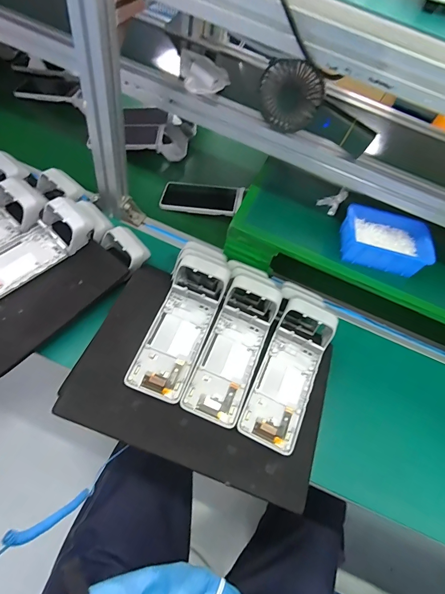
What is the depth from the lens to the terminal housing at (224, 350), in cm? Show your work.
Edges: (265, 278), (205, 418)
True size parallel to the image plane ≈ 23.0 cm
Size in the image = sqrt((265 - 205)^2 + (418 - 278)^2) = 152 px
Focal length ≈ 330 px
Depth = focal length * true size / size in the image = 330 * 23.0 / 152 = 49.9 cm
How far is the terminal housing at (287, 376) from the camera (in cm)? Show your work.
Edges: (315, 306), (262, 445)
True size parallel to the image plane ≈ 22.4 cm
Size in the image = sqrt((315 - 262)^2 + (445 - 306)^2) = 149 px
Depth = focal length * true size / size in the image = 330 * 22.4 / 149 = 49.6 cm
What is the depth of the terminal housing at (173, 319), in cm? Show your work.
Edges: (211, 256), (149, 396)
True size parallel to the image plane ≈ 23.1 cm
Size in the image = sqrt((211 - 149)^2 + (396 - 256)^2) = 153 px
Depth = focal length * true size / size in the image = 330 * 23.1 / 153 = 49.8 cm
